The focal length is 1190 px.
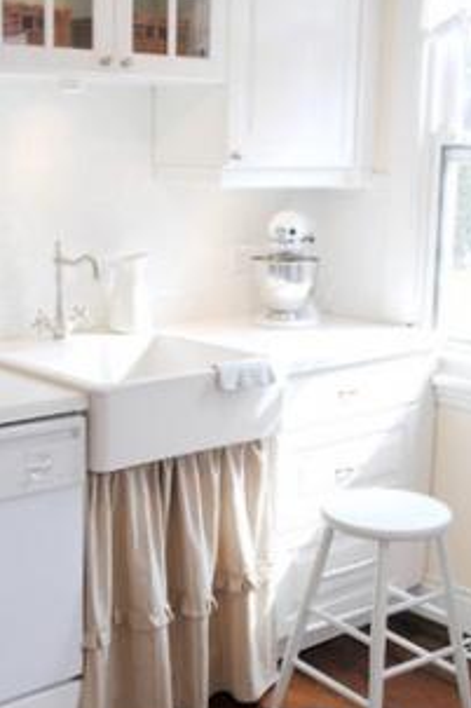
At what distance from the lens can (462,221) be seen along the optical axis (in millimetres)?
3618

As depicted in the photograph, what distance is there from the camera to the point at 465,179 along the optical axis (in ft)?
11.8

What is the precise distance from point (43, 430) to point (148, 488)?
1.13 ft

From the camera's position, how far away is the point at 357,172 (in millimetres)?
3710

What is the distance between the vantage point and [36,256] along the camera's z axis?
130 inches

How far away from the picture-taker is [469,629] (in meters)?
3.64

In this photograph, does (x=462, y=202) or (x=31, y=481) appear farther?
(x=462, y=202)

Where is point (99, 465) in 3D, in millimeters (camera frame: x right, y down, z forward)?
(-310, 254, 2705)

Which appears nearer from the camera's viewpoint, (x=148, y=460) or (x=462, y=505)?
(x=148, y=460)

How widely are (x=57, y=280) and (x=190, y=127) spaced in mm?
588

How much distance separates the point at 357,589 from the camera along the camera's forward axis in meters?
3.53

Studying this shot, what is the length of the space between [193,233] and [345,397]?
754 mm

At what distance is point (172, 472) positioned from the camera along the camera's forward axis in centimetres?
289

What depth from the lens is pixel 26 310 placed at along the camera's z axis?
3.32 m

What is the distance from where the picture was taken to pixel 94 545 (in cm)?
277

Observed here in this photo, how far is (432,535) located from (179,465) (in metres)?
0.63

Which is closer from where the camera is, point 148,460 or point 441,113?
point 148,460

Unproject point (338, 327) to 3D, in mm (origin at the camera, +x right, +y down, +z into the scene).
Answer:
(319, -82, 3715)

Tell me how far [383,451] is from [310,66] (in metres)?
1.13

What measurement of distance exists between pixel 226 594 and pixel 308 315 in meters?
1.02

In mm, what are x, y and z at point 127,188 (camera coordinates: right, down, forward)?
(-314, -478, 3497)
